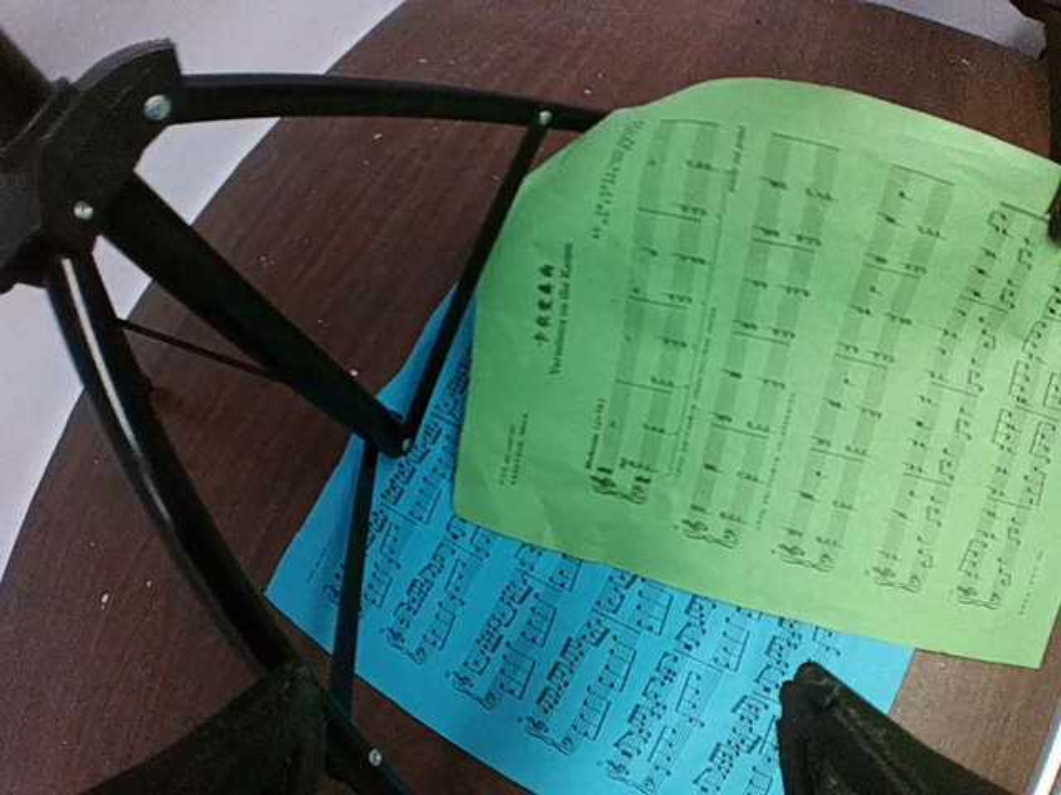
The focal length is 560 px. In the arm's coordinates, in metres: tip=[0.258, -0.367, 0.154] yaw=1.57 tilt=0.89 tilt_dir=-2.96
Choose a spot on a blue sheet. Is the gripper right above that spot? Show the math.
Blue sheet: pixel (564, 663)
Where the gripper would land: (623, 681)
Gap right in the picture ≈ -0.026 m
Gap up in the picture ≈ 0.008 m
Picture right, in the arm's axes = (cos(yaw), sin(yaw)) = (cos(1.57), sin(1.57)) = (0.001, 1.000)
Picture up, in the arm's axes = (-sin(yaw), cos(yaw)) = (-1.000, 0.001)
Move = gap right * picture right + gap up * picture up = -0.026 * (0.001, 1.000) + 0.008 * (-1.000, 0.001) = (-0.008, -0.026) m
Goal = tip + move = (0.258, -0.367) + (-0.008, -0.026) = (0.250, -0.393) m
Distance to move = sqrt((-0.008)^2 + (-0.026)^2) = 0.027 m
Lined up (within 0.02 m)? 0.027 >= 0.02, so no
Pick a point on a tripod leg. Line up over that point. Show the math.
Tripod leg: pixel (249, 332)
Where the gripper would land: (623, 681)
Gap right in the picture ≈ -0.099 m
Gap up in the picture ≈ 0.099 m
Picture right, in the arm's axes = (cos(yaw), sin(yaw)) = (cos(1.57), sin(1.57)) = (0.001, 1.000)
Picture up, in the arm's axes = (-sin(yaw), cos(yaw)) = (-1.000, 0.001)
Move = gap right * picture right + gap up * picture up = -0.099 * (0.001, 1.000) + 0.099 * (-1.000, 0.001) = (-0.099, -0.099) m
Goal = tip + move = (0.258, -0.367) + (-0.099, -0.099) = (0.159, -0.466) m
Distance to move = sqrt((-0.099)^2 + (-0.099)^2) = 0.140 m
Lined up to begin with (within 0.02 m)? 0.140 >= 0.02, so no
